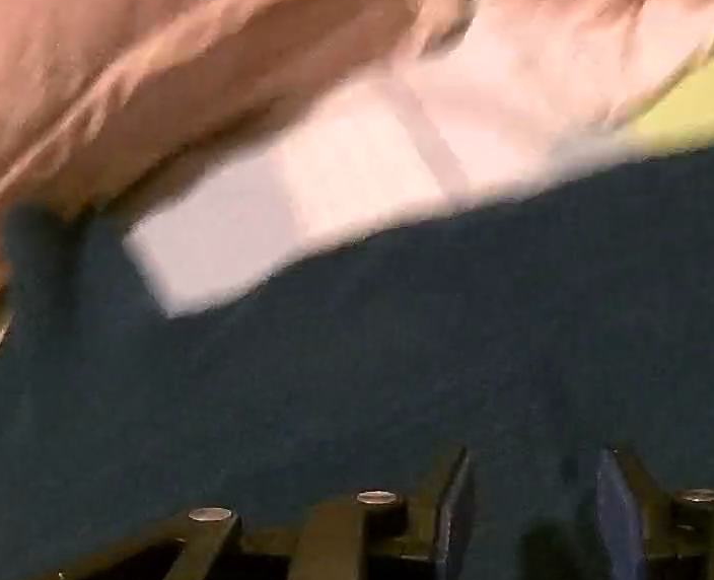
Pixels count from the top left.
pixel (460, 406) depth (from camera)	22.4 centimeters
pixel (326, 92) distance from viewpoint	39.7 centimeters
pixel (444, 208) range from camera	28.2 centimeters
spatial distance pixel (326, 92) to pixel (428, 438)	23.3 centimeters
pixel (623, 82) range from camera	28.8 centimeters
Euclidean pixel (444, 208)–pixel (623, 82)	9.3 centimeters
deeper of pixel (656, 575) and pixel (407, 371)	pixel (407, 371)
